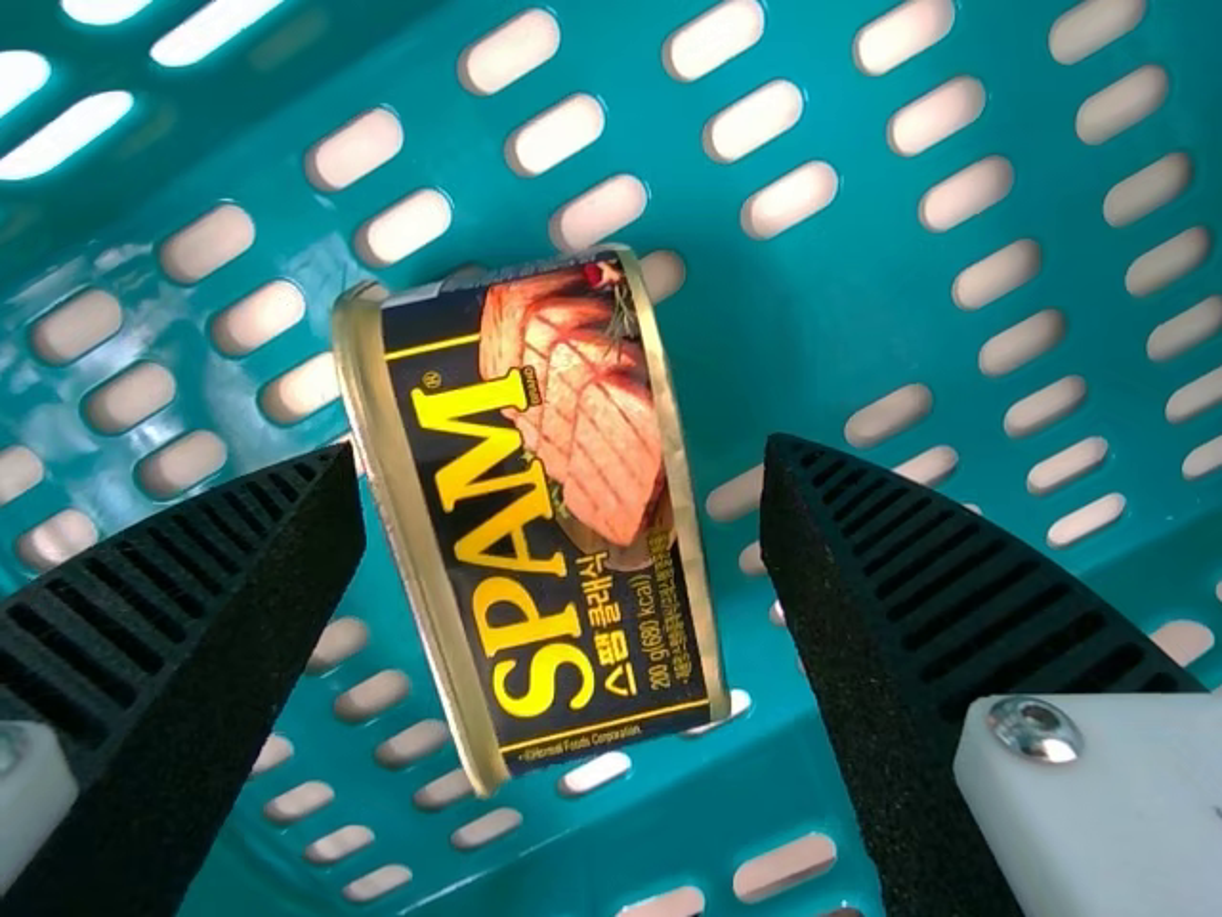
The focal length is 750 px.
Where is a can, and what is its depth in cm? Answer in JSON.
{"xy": [510, 396], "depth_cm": 11.6}
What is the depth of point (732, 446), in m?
0.177
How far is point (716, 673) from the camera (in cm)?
13.6
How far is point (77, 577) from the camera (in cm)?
9.1
